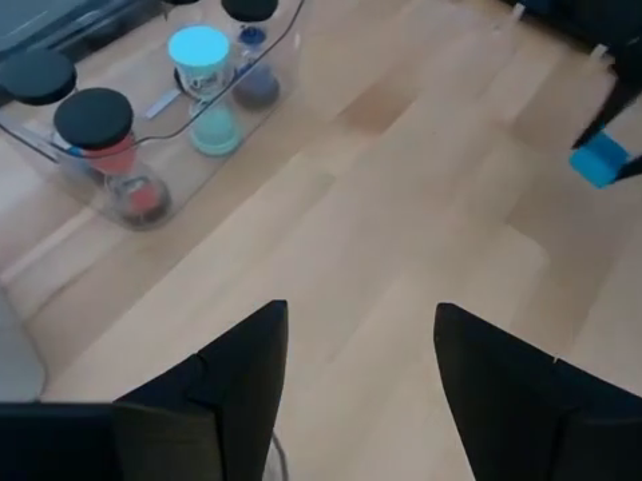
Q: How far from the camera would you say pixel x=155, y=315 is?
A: Around 31.8 cm.
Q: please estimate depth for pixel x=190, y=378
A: Close to 6.5 cm.
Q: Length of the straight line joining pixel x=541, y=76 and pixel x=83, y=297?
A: Around 51.0 cm.
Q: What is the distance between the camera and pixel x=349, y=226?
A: 36.9 cm, roughly.
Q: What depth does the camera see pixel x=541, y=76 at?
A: Somewhere near 48.6 cm.
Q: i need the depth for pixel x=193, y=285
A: 33.2 cm from the camera.
